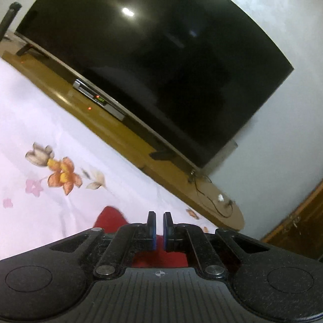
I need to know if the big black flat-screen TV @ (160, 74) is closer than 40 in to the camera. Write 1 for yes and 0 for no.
1
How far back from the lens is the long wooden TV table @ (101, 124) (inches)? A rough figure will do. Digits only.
25
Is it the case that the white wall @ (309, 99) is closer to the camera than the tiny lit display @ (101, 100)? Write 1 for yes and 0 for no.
0
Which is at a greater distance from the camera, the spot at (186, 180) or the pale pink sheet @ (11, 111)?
spot at (186, 180)
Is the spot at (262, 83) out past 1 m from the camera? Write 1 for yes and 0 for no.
0
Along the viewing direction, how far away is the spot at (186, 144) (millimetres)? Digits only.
785
